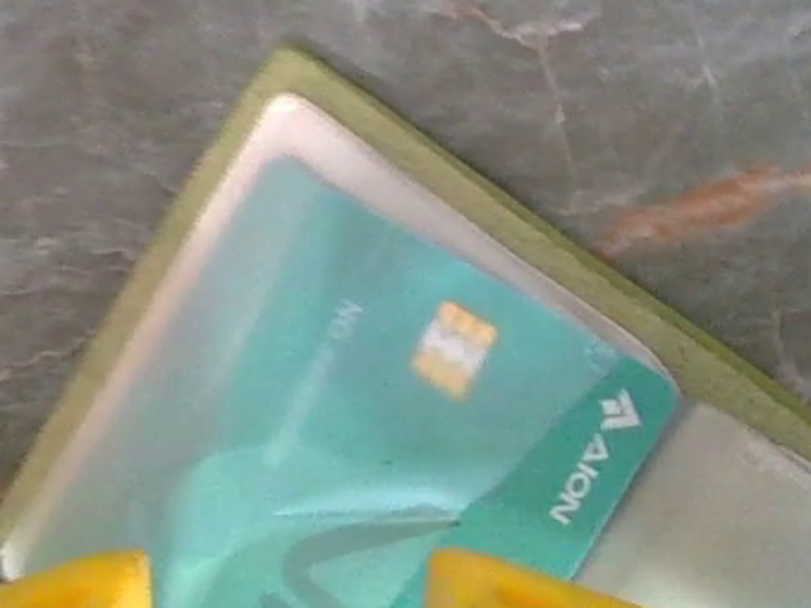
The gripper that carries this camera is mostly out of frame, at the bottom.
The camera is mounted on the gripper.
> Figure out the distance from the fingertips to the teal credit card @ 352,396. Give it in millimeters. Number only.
40
